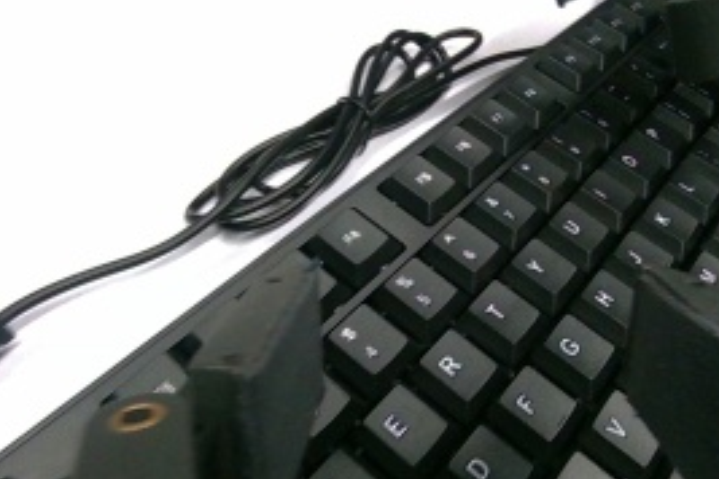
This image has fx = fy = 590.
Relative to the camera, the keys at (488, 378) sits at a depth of 5 inches.
